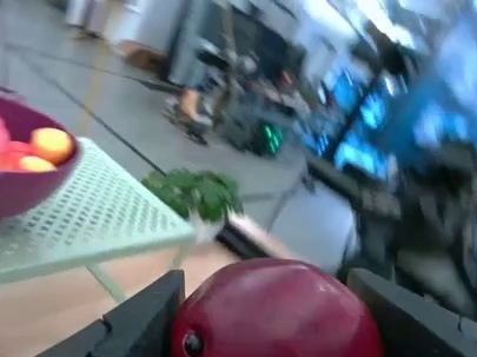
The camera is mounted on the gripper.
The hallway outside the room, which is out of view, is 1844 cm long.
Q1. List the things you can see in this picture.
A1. There is a dark red rounded object between dark gripper fingers, a bowl of colourful round items, a pale green perforated table, a leafy green plant and a blurry background of dark equipment.

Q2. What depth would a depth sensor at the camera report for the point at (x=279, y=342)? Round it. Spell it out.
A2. Seven centimetres

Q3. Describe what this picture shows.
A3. A blurry, tilted view of an indoor room shows a dark red rounded object in the gripper at the bottom, with a bowl of colourful round items on a pale green table to the left.

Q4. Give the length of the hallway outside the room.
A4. The hallway outside the room is 1844 cm long.

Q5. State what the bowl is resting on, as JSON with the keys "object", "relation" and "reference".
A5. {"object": "bowl", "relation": "on", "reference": "pale green perforated table"}

